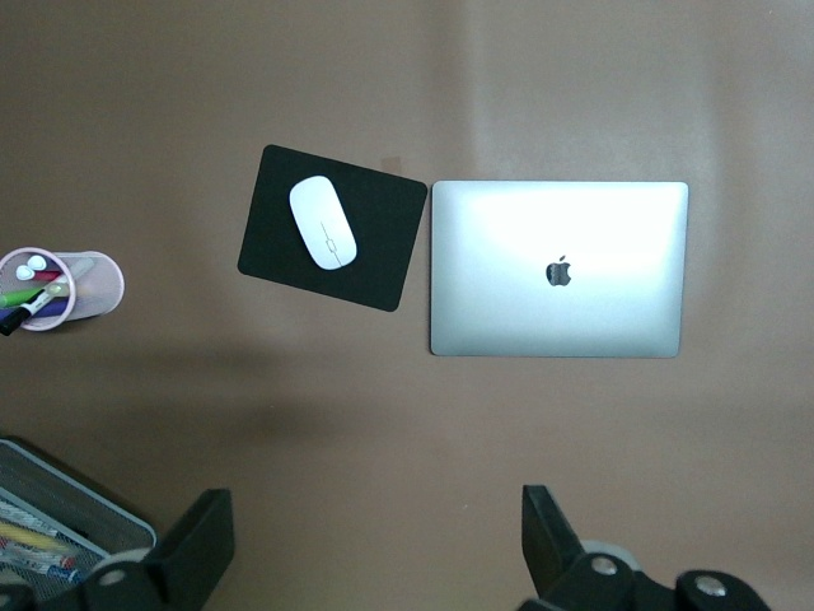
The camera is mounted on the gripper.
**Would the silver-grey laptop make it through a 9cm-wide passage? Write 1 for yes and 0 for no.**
0

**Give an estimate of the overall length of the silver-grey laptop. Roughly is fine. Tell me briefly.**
30cm or so.

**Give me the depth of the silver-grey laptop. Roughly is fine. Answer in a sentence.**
The depth is 59cm.

